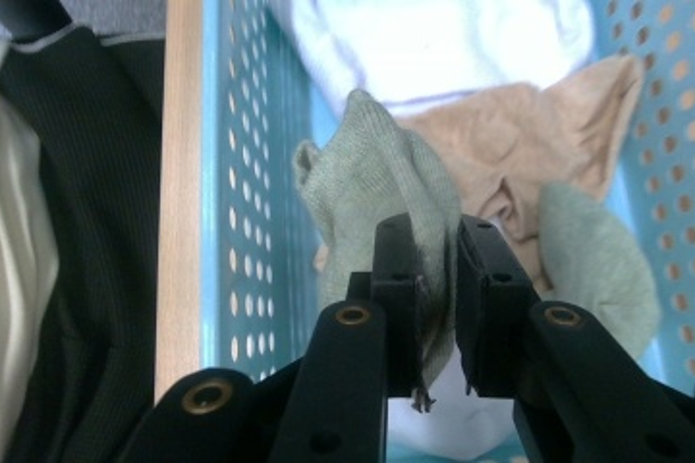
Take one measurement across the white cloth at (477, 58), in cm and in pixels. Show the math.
True span ≈ 16.1 cm
Edge pixels: (302, 58), (587, 58)
Apparent span = 587 - 302 = 285 px
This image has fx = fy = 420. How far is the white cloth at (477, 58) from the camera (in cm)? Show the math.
Distance = focal length * true span / apparent span = 420 * 16.1 / 285 = 23.7 cm
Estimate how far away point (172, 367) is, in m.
0.199
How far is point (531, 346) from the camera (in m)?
0.070
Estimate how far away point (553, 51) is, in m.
0.240
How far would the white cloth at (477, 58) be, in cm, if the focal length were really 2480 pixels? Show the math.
Distance = focal length * true span / apparent span = 2480 * 16.1 / 285 = 140.1 cm
